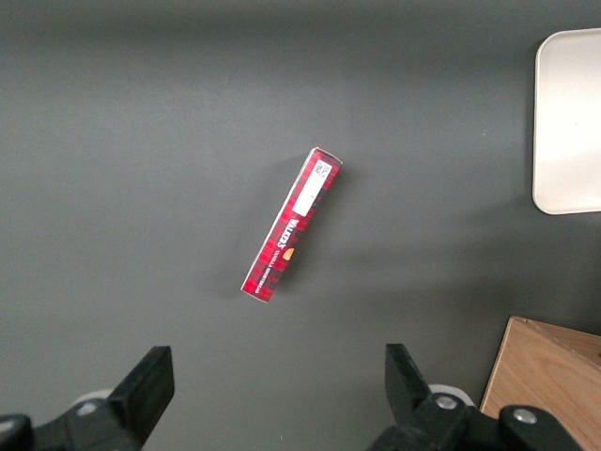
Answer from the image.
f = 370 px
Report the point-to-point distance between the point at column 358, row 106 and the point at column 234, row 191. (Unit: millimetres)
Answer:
219 mm.
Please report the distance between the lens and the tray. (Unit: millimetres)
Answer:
535 mm.
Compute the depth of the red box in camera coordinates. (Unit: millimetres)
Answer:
472 mm.
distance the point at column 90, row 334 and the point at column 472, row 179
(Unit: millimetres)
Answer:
641 mm.
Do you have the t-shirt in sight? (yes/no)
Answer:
No.
